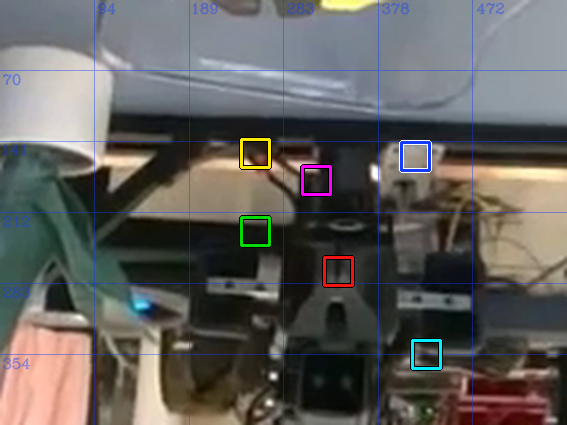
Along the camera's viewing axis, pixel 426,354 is 56.6 cm out.
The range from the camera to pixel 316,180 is 79.6 cm.
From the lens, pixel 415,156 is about 82.2 cm away.
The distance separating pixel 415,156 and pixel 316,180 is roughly 10.2 cm.
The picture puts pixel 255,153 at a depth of 83.6 cm.
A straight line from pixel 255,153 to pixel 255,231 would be 23.5 cm long.
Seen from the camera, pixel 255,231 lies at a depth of 61.2 cm.
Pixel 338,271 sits 54.3 cm from the camera.
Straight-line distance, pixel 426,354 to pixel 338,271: 8.4 cm.
